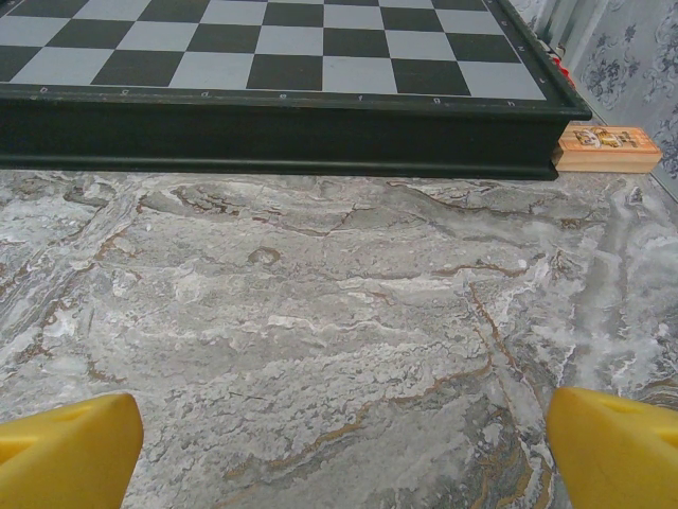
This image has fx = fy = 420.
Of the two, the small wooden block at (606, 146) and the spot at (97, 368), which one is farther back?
small wooden block at (606, 146)
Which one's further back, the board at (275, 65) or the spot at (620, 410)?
board at (275, 65)
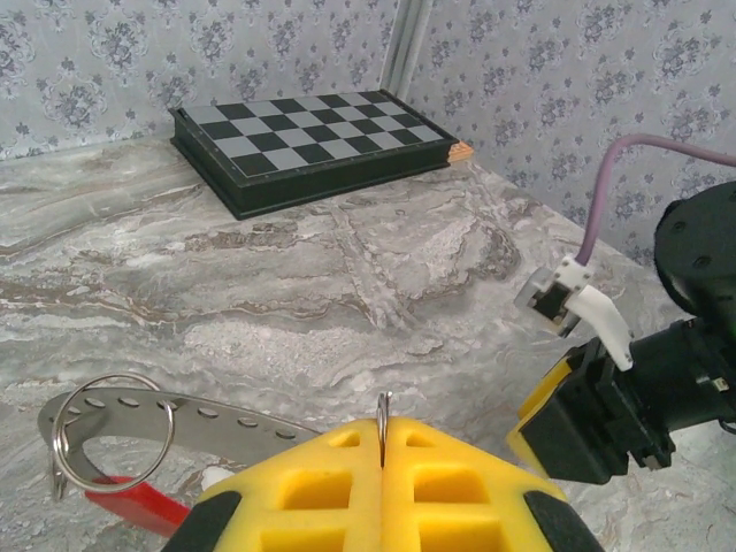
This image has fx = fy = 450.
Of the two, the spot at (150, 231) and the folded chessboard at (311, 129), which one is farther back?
folded chessboard at (311, 129)
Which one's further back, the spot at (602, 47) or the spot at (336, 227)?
spot at (602, 47)
